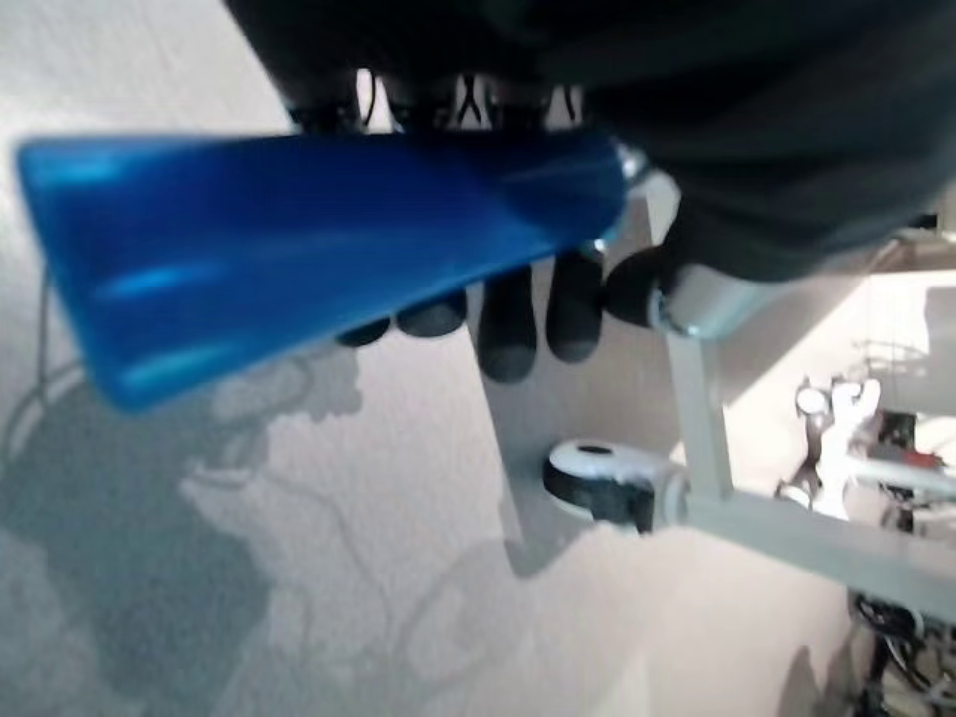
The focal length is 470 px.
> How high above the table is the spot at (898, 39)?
Its height is 396 millimeters.
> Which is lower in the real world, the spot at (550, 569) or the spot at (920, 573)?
It's the spot at (550, 569).
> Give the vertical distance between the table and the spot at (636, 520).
It's 151 millimeters up.
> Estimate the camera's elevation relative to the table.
The camera is at 409 millimeters.
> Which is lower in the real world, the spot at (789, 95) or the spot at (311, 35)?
It's the spot at (311, 35).
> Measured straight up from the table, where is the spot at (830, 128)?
It's 389 millimeters up.
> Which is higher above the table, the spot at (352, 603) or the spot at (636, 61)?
It's the spot at (636, 61).
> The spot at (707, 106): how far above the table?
Its height is 379 millimeters.
